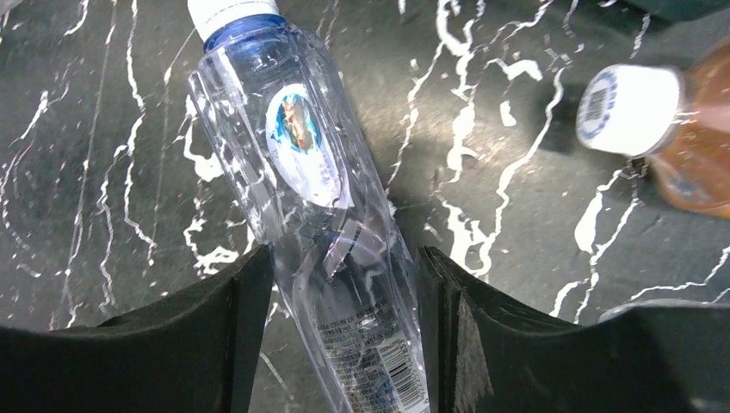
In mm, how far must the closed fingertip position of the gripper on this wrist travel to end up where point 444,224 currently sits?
55

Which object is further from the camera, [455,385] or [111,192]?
[111,192]

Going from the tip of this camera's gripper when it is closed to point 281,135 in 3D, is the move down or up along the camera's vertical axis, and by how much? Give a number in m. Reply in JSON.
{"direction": "up", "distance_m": 0.043}

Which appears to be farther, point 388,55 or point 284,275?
point 388,55

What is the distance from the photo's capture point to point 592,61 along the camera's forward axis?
0.16 meters

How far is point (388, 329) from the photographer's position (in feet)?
0.45

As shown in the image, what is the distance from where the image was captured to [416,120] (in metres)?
0.17

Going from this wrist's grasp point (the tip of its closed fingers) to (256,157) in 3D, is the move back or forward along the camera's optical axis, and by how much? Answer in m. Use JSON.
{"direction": "back", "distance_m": 0.020}

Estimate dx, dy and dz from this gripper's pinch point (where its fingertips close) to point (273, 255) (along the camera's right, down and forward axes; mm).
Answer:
(-24, -1, -17)

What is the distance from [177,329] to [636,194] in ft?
0.63

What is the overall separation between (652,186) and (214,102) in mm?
189

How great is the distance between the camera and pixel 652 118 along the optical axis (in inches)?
4.81

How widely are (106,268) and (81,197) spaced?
0.127 feet

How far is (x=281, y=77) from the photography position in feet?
0.42

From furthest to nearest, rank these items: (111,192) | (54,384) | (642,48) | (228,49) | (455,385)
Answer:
(111,192) > (642,48) > (228,49) > (455,385) > (54,384)

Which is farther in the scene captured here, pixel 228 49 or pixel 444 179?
pixel 444 179

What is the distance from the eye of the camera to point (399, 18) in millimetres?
167

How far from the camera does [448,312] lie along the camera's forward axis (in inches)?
3.55

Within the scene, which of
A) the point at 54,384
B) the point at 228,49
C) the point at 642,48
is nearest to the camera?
the point at 54,384

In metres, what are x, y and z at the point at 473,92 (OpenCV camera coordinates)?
(0.049, -0.054, 0.169)

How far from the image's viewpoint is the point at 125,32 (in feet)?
0.58

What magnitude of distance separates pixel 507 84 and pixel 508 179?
4.3 centimetres

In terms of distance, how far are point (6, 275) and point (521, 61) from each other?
282 millimetres

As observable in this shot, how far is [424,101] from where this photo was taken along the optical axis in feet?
0.56

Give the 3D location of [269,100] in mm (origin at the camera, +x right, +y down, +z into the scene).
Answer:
(-33, -38, 128)

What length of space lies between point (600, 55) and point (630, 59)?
1.3 cm

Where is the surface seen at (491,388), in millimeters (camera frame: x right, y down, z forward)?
(21, 30, 62)
